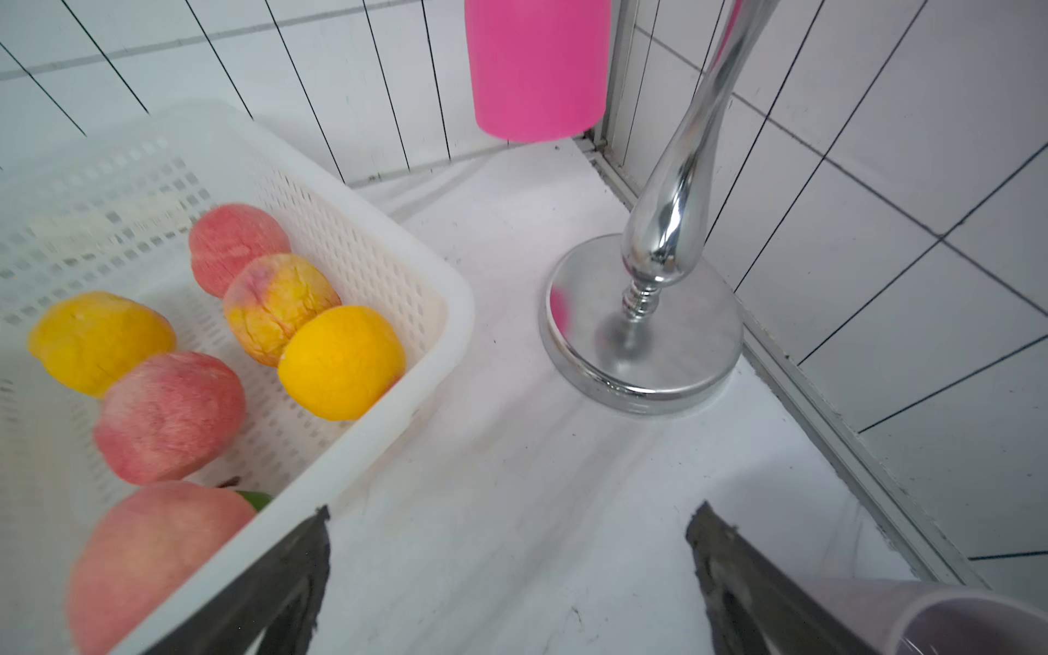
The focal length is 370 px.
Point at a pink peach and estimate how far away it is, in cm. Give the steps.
Pixel: (171, 417)
Opposite edges: (137, 367), (203, 466)
Size in the image = √((203 - 137)² + (466 - 367)²) = 119 px
Real size ≈ 6.6 cm
Distance from the camera = focal length × real size / size in the image = 370 × 6.6 / 119 = 20.5 cm
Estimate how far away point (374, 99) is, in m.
0.376
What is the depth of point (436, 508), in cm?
22.0
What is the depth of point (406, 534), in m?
0.214
